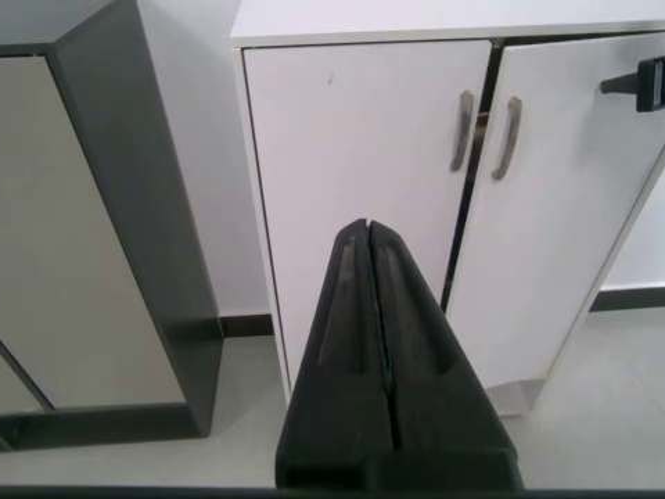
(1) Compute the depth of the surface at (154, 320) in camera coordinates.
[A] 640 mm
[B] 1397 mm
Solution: A
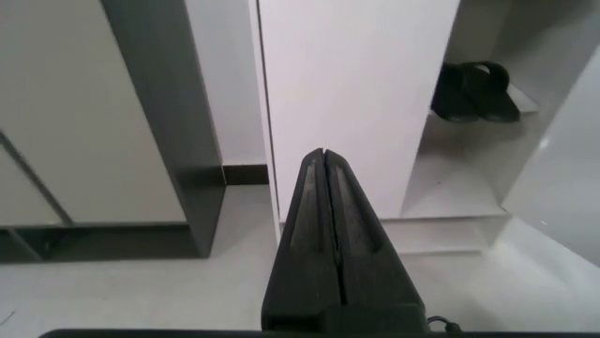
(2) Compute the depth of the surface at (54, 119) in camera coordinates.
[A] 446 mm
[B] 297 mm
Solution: A
